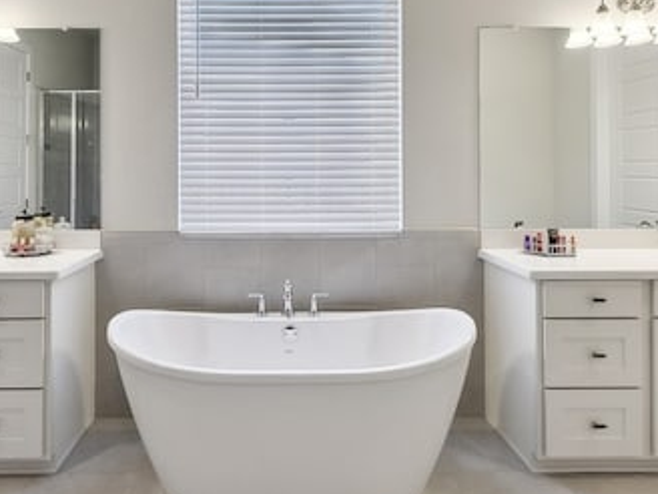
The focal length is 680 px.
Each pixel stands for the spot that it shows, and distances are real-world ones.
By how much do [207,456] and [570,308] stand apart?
140cm

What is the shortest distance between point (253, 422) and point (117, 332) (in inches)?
25.0

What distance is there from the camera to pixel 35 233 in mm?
2797

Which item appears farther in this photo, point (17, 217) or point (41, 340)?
point (17, 217)

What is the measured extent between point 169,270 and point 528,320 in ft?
4.93

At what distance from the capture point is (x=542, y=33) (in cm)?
301

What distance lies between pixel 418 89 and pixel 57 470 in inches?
84.0

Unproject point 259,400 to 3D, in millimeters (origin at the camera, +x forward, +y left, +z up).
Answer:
(2054, 210, -449)

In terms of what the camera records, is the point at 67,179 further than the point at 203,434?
Yes

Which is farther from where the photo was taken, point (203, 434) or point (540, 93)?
point (540, 93)

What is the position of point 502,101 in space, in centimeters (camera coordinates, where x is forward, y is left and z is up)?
(302, -77, 65)

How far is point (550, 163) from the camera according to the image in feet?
9.99

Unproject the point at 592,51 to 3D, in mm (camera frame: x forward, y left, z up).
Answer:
(3026, -1167, 875)

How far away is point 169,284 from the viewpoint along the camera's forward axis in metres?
2.99

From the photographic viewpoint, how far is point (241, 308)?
303cm

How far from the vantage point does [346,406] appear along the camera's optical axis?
208cm

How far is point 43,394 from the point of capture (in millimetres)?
2462

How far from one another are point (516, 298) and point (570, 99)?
3.16ft

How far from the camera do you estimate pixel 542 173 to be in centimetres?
305

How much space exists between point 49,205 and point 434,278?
5.70 feet

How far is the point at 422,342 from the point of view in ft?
9.15
